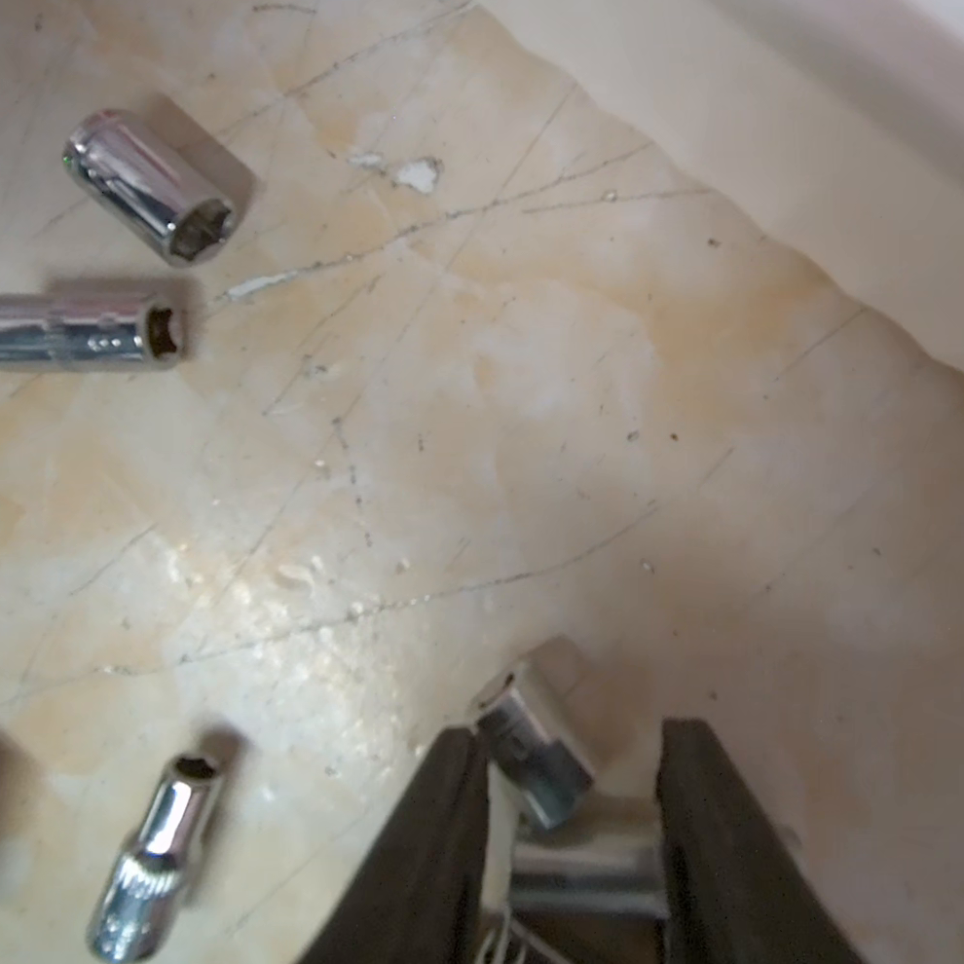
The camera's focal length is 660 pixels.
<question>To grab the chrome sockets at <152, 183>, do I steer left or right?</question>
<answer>left</answer>
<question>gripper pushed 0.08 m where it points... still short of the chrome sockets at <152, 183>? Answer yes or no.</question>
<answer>no</answer>
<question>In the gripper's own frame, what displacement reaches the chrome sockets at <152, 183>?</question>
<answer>left: 0.065 m / up: 0.071 m / forward: 0.041 m</answer>
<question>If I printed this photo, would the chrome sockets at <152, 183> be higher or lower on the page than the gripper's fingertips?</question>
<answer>higher</answer>
